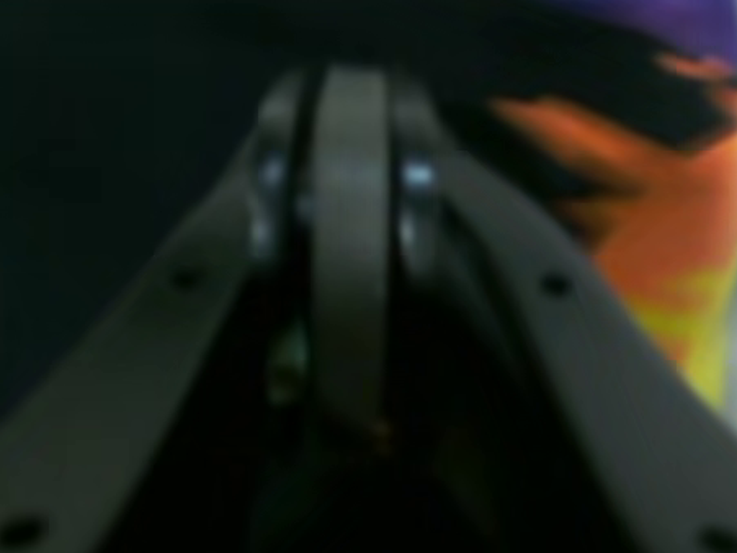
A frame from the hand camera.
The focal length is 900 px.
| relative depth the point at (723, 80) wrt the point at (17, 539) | 83 mm. |
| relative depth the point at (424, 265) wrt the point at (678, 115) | -50 mm. |
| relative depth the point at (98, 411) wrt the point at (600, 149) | -74 mm. |
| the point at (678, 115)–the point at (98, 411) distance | 107 mm. |
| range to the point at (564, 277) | 84 mm. |
